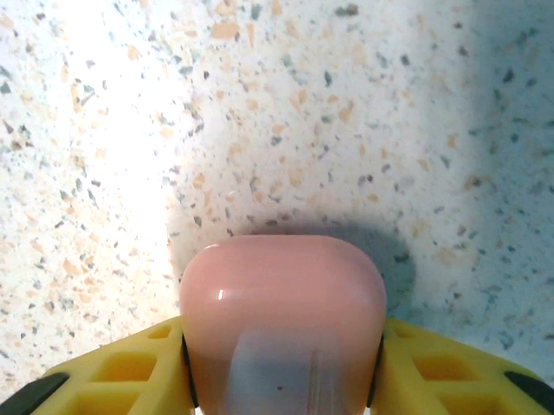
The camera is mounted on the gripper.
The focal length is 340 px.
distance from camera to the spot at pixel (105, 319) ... 4 in.
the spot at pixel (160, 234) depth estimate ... 3 in.
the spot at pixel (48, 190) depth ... 3 in.
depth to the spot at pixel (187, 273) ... 3 in.
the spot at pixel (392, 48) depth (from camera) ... 3 in.
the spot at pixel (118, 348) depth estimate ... 3 in.
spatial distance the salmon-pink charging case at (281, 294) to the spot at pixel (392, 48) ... 2 in.
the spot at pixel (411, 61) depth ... 3 in.
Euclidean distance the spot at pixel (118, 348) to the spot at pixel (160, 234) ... 1 in.
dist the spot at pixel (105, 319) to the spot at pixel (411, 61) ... 4 in.
